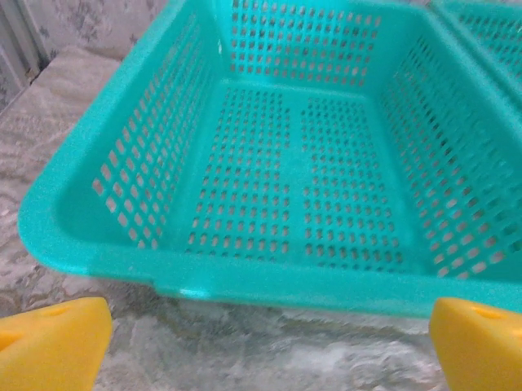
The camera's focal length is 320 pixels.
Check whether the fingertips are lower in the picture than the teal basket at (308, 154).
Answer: yes
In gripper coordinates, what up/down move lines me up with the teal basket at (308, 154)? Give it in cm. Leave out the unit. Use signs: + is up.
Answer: -2.9
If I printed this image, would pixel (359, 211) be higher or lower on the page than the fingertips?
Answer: higher
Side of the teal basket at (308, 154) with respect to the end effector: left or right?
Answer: right
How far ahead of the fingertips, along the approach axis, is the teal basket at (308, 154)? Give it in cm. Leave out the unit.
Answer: 23.8
